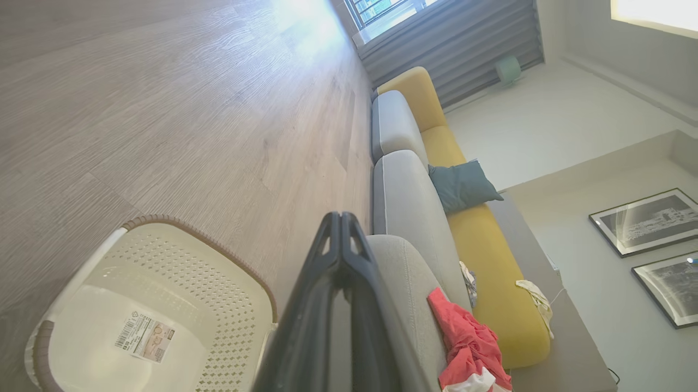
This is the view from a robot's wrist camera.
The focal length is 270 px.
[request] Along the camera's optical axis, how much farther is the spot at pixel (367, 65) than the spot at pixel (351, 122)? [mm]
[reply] ~1554 mm
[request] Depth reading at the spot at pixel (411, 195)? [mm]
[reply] ~1491 mm
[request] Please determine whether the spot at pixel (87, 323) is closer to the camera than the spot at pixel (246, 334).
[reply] yes
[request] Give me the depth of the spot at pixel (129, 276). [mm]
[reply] ~416 mm
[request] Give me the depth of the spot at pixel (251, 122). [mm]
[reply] ~886 mm
